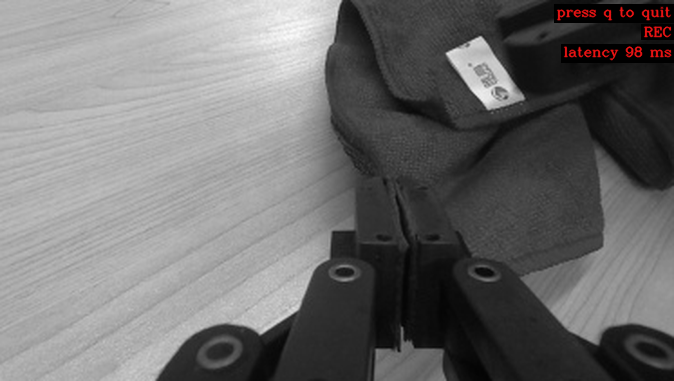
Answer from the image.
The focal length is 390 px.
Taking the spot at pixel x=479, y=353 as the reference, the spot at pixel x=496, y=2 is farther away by 12.8 cm.
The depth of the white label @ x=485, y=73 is 17.5 cm.
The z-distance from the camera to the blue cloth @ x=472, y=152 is 17.0 cm.
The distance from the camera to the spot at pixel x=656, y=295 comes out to 15.3 cm.
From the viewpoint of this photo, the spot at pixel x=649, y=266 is 16.0 cm away.
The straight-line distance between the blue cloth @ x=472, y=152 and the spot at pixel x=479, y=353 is 12.4 cm.
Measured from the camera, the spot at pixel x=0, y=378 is 12.0 cm away.
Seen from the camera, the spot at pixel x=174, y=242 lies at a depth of 14.8 cm.
